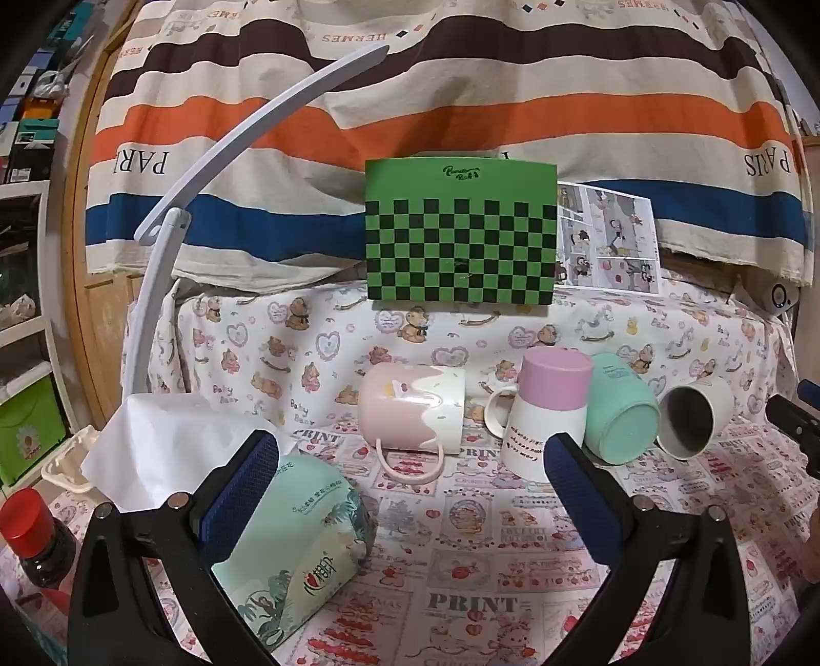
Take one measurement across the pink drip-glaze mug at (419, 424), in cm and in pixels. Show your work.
Real size ~ 8.9 cm
Edges: (358, 420), (461, 427)
Apparent size = sqrt((461 - 358)**2 + (427 - 420)**2) = 103 px
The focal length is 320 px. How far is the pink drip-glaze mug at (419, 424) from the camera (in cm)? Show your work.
Depth = focal length * real size / apparent size = 320 * 8.9 / 103 = 27.7 cm
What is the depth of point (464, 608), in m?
0.13
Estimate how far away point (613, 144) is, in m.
0.32
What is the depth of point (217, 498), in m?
0.07
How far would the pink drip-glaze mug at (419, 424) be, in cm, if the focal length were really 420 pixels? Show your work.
Depth = focal length * real size / apparent size = 420 * 8.9 / 103 = 36.3 cm
